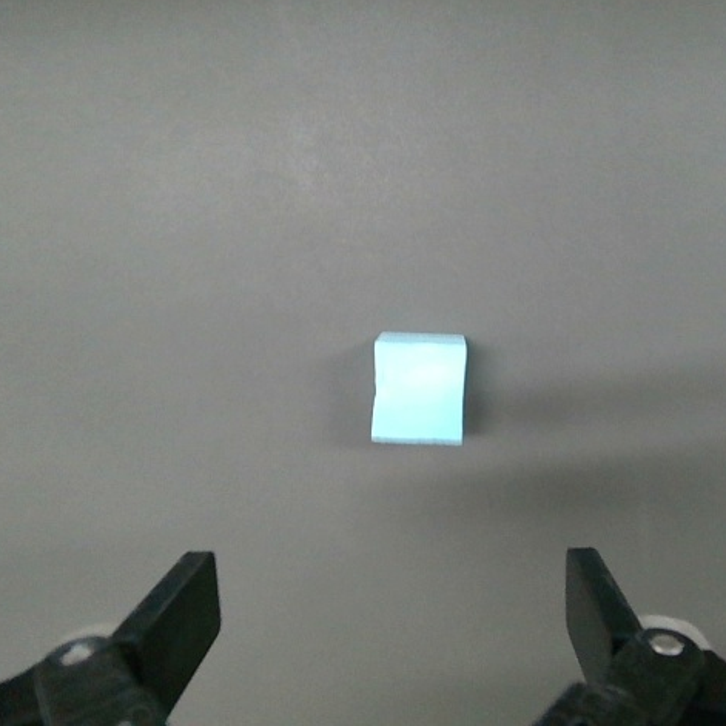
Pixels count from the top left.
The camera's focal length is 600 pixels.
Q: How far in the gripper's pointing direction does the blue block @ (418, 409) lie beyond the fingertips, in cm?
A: 20.2 cm more.
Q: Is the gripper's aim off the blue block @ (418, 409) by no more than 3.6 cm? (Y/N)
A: Y
